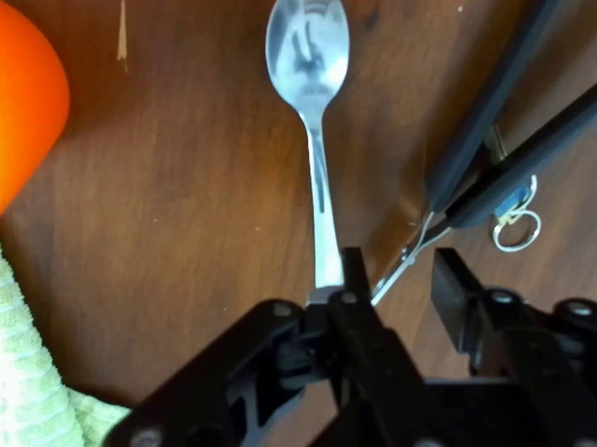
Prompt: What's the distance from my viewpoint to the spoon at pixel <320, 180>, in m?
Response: 0.189

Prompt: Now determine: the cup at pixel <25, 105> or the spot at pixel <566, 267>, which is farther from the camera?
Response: spot at pixel <566, 267>

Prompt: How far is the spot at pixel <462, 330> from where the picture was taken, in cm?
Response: 13.7

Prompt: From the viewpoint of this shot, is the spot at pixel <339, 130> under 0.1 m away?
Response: No

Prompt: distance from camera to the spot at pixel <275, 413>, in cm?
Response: 11.5

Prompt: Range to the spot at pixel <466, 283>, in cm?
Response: 13.6

